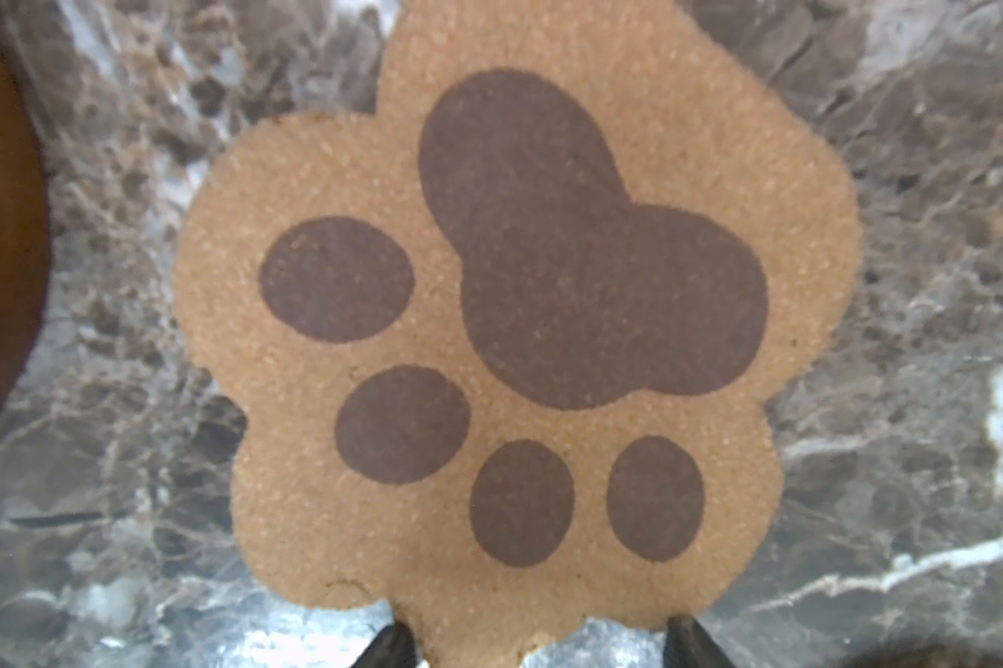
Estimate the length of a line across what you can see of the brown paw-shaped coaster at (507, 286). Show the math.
Real size ≈ 11.0 cm
Edges: (215, 166), (771, 445)
Apparent size = √((771 − 215)² + (445 − 166)²) = 622 px
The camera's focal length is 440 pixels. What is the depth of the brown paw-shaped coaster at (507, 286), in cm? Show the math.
Distance = focal length × real size / apparent size = 440 × 11.0 / 622 = 7.8 cm
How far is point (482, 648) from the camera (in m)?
0.09
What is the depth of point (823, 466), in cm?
9.6
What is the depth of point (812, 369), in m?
0.09
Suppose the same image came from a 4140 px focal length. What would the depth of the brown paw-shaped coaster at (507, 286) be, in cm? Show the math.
Distance = focal length × real size / apparent size = 4140 × 11.0 / 622 = 73.2 cm
